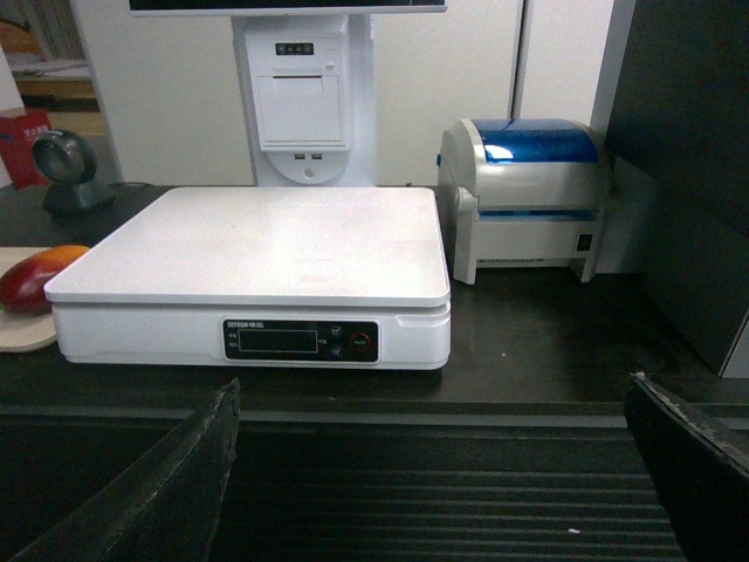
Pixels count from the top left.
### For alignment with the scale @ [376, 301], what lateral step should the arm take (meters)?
0.018 meters to the left.

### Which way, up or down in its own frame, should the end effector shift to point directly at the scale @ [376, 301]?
Down.

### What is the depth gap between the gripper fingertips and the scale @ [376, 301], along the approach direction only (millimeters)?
254 millimeters.

